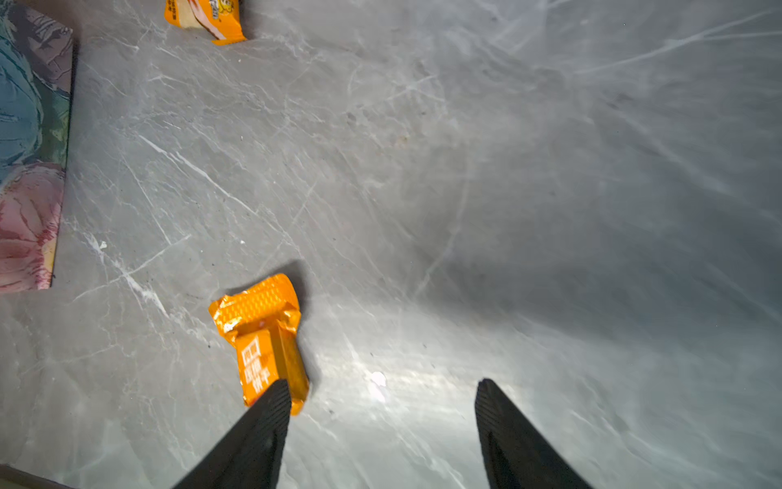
Q1. The gripper tips — how far from the small orange packet seen at 256,316? Answer in a sentence.
A1. The separation between the fingertips and the small orange packet seen at 256,316 measures 4.7 inches.

